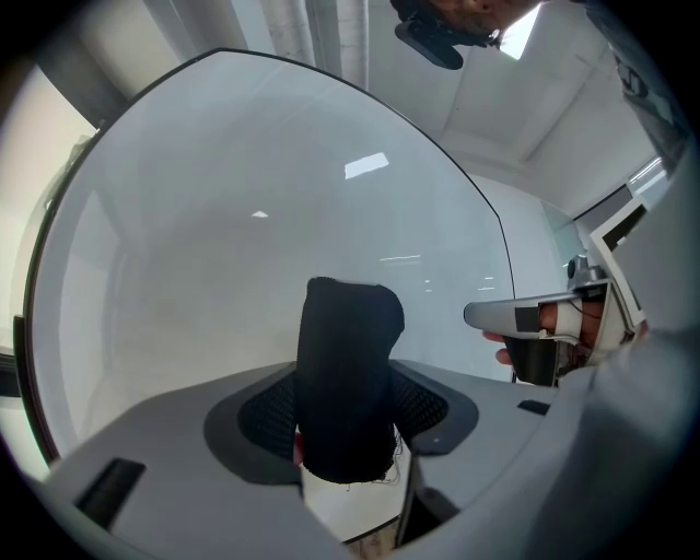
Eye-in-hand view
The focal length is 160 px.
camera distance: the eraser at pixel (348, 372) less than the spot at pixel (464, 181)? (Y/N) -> Y
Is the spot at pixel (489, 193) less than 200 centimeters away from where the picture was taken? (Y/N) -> Y
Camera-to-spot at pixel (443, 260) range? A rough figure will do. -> approx. 25 centimeters
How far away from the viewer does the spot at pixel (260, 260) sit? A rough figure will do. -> approx. 12 centimeters
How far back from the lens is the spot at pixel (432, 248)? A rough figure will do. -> approx. 23 centimeters
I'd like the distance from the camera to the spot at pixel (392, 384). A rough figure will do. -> approx. 9 centimeters
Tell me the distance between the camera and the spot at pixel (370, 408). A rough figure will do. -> approx. 9 centimeters
